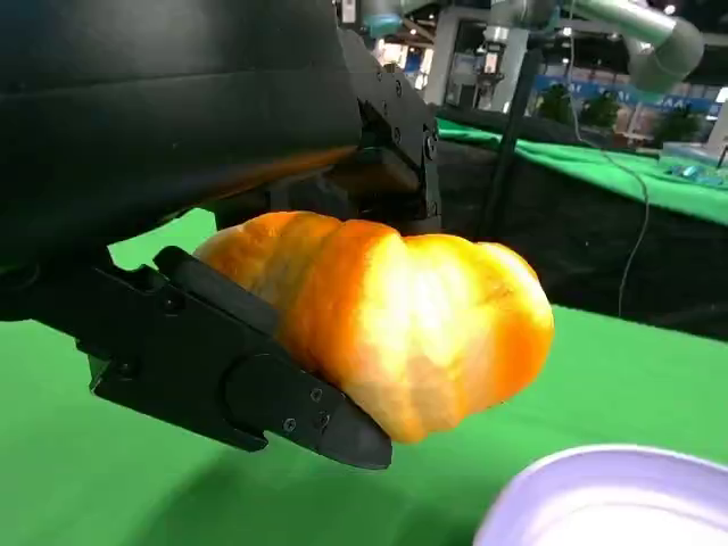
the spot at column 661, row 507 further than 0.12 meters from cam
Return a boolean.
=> True
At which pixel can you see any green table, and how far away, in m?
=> column 637, row 374, 0.311 meters
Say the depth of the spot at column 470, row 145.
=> It's 0.790 meters away.
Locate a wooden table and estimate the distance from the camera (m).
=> I don't see the wooden table anywhere in the frame.
